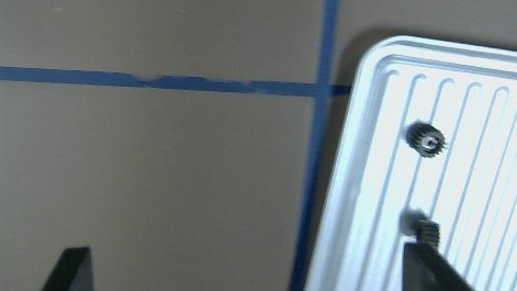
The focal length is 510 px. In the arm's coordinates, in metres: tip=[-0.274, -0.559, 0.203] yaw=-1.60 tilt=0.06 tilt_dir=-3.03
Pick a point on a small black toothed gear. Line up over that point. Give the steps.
Small black toothed gear: at (425, 138)
Where the gripper would land: (221, 105)
Error right in the image ≈ 0.141 m
Error up in the image ≈ -0.025 m
Image right, in the arm's axes = (cos(yaw), sin(yaw)) = (cos(-1.60), sin(-1.60)) = (-0.029, -1.000)
Image up, in the arm's axes = (-sin(yaw), cos(yaw)) = (1.000, -0.029)
Move = error right * image right + error up * image up = 0.141 * (-0.029, -1.000) + (-0.025) * (1.000, -0.029) = (-0.029, -0.140) m
Target = tip + move = (-0.274, -0.559) + (-0.029, -0.140) = (-0.303, -0.699) m
Distance to move = sqrt((-0.029)^2 + (-0.140)^2) = 0.143 m
Already lined up (within 0.02 m)? 0.143 >= 0.02, so no
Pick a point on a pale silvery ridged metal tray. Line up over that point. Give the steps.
Pale silvery ridged metal tray: at (485, 188)
Where the gripper would land: (221, 105)
Error right in the image ≈ 0.194 m
Error up in the image ≈ -0.068 m
Image right, in the arm's axes = (cos(yaw), sin(yaw)) = (cos(-1.60), sin(-1.60)) = (-0.029, -1.000)
Image up, in the arm's axes = (-sin(yaw), cos(yaw)) = (1.000, -0.029)
Move = error right * image right + error up * image up = 0.194 * (-0.029, -1.000) + (-0.068) * (1.000, -0.029) = (-0.074, -0.192) m
Target = tip + move = (-0.274, -0.559) + (-0.074, -0.192) = (-0.348, -0.751) m
Distance to move = sqrt((-0.074)^2 + (-0.192)^2) = 0.206 m
Already lined up (within 0.02 m)? 0.206 >= 0.02, so no
